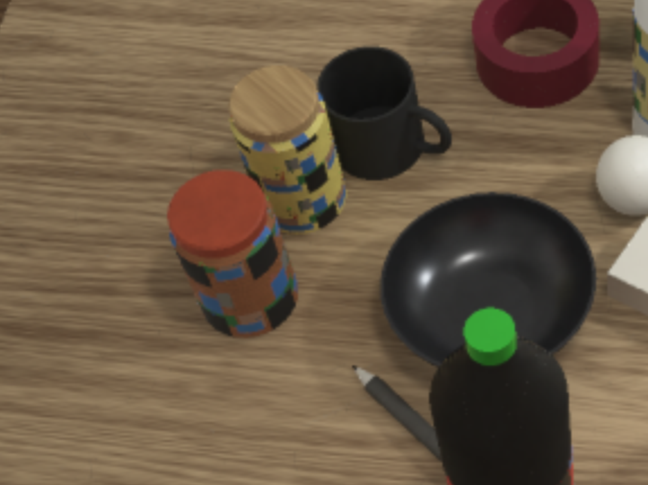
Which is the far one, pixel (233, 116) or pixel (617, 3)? pixel (617, 3)
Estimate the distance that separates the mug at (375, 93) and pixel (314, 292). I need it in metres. 0.20
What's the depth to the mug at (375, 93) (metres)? 1.39
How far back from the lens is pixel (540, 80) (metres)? 1.35
